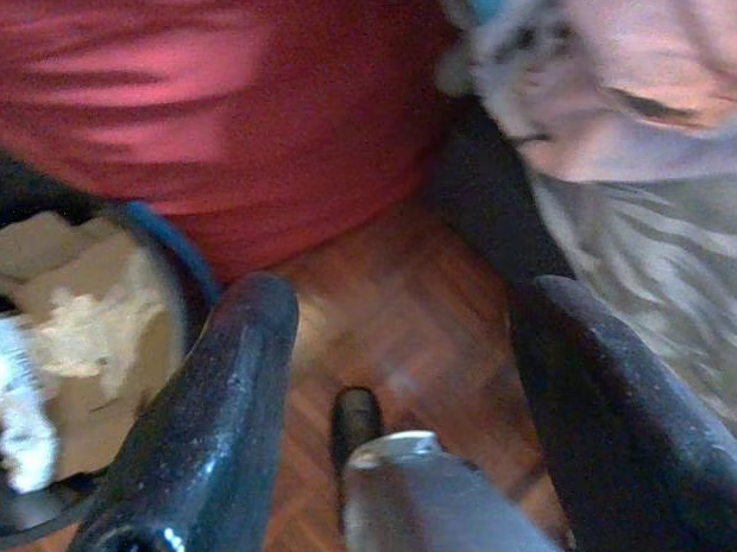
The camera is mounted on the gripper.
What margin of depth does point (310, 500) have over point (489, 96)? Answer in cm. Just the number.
23.9

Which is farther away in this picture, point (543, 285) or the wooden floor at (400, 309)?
wooden floor at (400, 309)

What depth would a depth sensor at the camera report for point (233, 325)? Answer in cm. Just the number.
7.4

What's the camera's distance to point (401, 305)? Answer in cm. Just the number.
65.9

